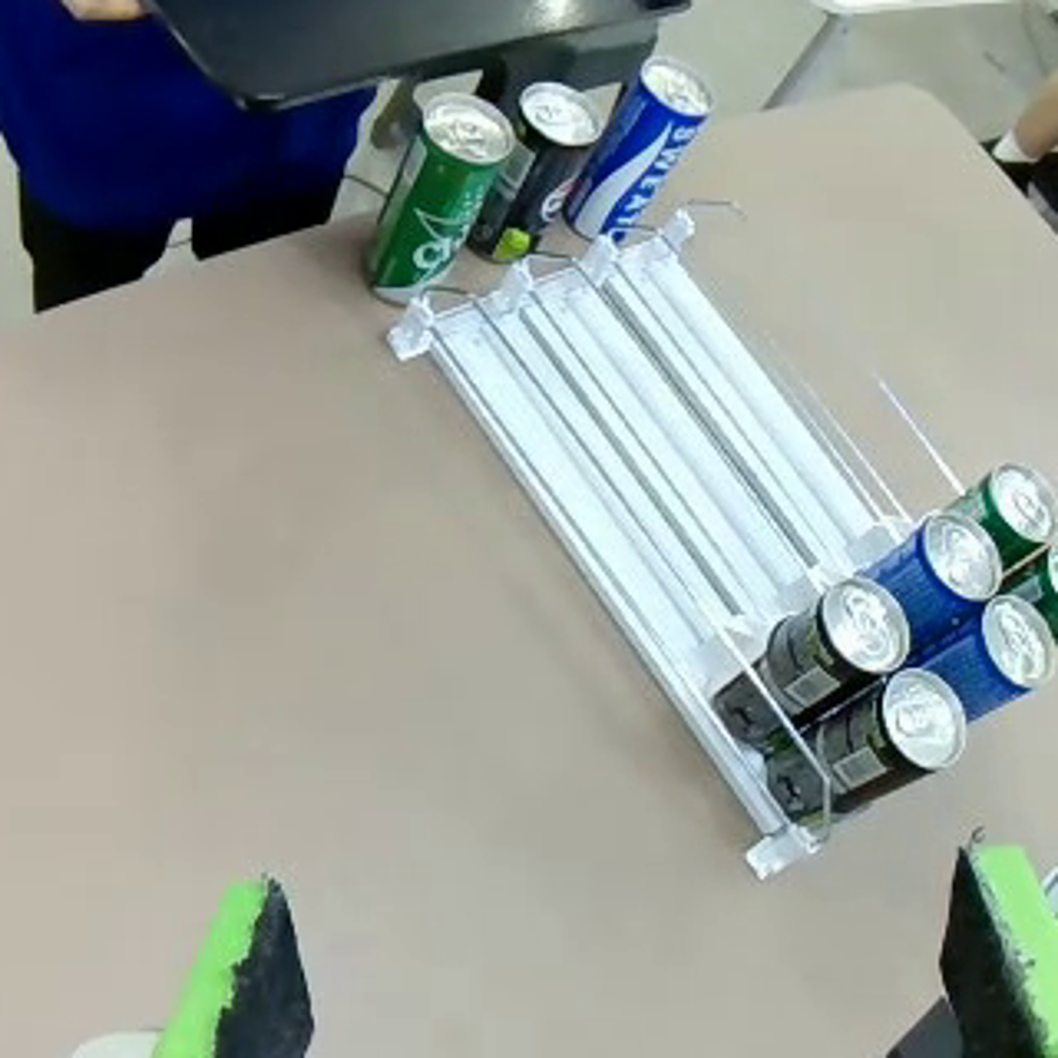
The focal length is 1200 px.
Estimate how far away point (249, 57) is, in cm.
58.9
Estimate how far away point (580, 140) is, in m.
0.667
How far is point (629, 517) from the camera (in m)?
0.697
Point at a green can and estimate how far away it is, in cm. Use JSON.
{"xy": [1016, 507], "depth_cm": 63.0}
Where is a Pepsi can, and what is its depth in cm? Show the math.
Position in the image: (943, 573)
Endpoints: (905, 542), (973, 614)
Span in pixels = sqrt((973 - 905)^2 + (614 - 542)^2) = 99 px
Physical span: about 5.2 cm
Distance = focal length * physical span / span in pixels = 1200 * 5.2 / 99 = 63.0 cm
